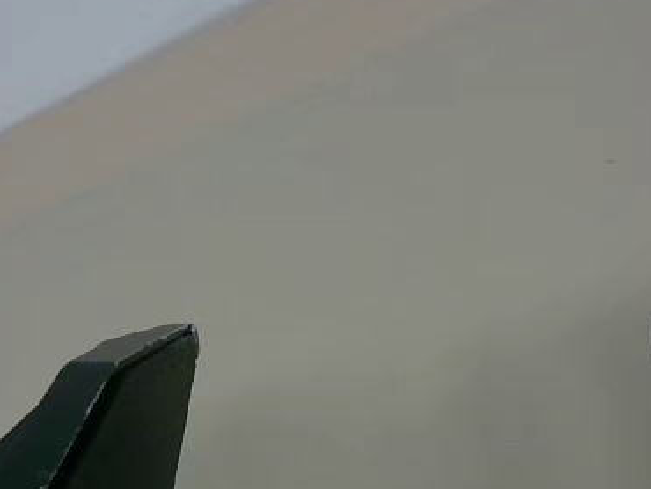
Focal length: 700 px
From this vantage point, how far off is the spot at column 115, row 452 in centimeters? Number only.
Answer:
7.1
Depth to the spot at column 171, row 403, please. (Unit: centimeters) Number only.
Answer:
9.1
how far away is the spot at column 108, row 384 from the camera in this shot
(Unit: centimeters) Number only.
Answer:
7.3
